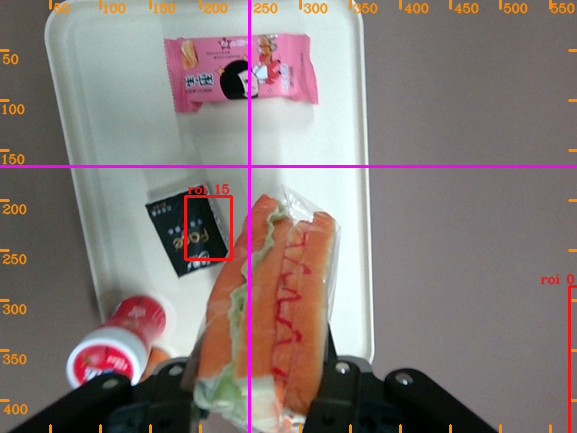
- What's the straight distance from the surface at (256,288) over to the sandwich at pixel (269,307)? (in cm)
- around 1.2 centimetres
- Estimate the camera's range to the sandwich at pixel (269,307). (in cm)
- around 13.8 centimetres
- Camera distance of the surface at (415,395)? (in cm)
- around 9.2 centimetres
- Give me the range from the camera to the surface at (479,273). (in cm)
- around 36.5 centimetres
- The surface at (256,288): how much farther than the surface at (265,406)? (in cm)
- around 3.4 centimetres
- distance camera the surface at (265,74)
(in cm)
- around 27.4 centimetres
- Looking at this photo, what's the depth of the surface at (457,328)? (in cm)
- around 37.6 centimetres
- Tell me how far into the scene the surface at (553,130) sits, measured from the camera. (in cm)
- around 34.0 centimetres
